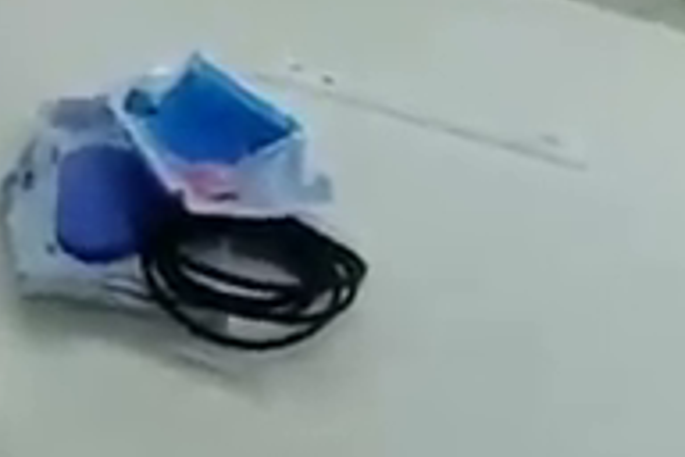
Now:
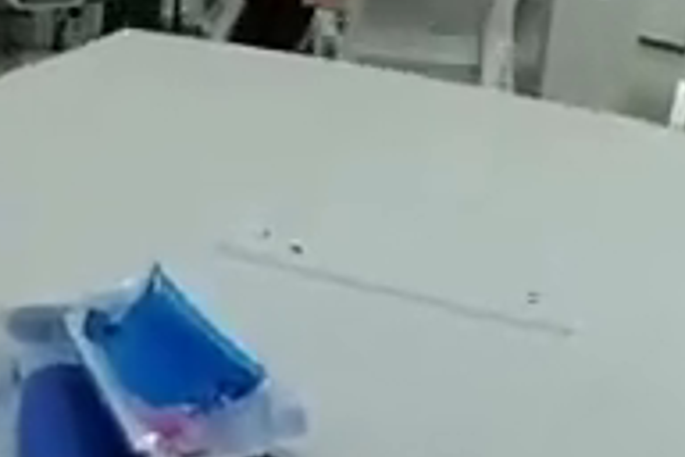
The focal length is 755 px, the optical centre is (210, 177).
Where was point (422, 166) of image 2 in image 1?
[449, 30]
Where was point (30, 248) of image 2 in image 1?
[72, 67]
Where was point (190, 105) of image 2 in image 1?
out of view
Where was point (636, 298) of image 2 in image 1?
[651, 150]
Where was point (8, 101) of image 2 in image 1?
out of view
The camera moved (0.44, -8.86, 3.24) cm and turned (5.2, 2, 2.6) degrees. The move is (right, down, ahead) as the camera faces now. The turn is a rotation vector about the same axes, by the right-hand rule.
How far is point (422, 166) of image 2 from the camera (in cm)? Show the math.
Match in image 1: (449, 30)
Lens distortion: too large to triangulate
Depth by eye ≈ 78.3 cm
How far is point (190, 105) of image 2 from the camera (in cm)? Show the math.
Match in image 1: out of view, so can't triangulate
Depth by eye ≈ 93.0 cm
